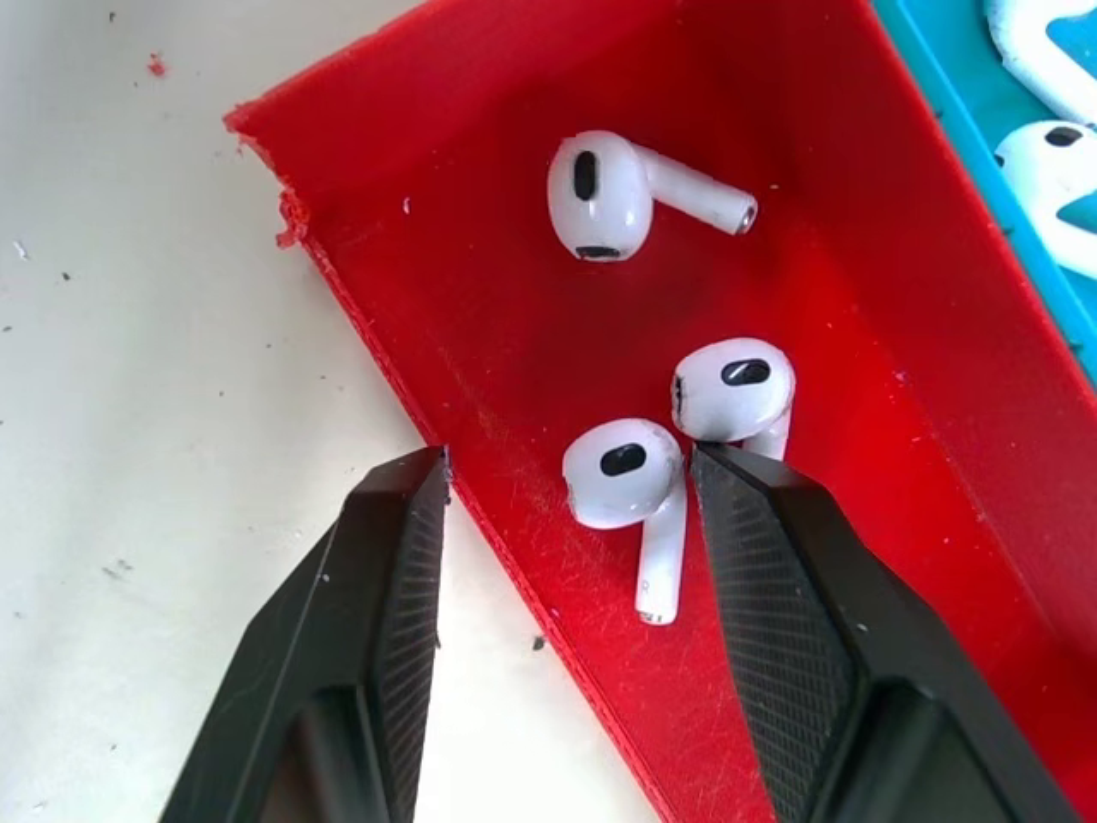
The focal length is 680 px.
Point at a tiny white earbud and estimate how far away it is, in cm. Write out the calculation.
Position in the image: (732, 390)
Opposite edges: (674, 377), (790, 405)
Size in the image = √((790 - 674)² + (405 - 377)²) = 119 px
Physical size ≈ 1.8 cm
Depth = focal length · physical size / size in the image = 680 · 1.8 / 119 = 10.3 cm
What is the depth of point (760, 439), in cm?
10.7
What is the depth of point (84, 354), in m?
0.130
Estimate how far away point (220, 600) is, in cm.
13.0
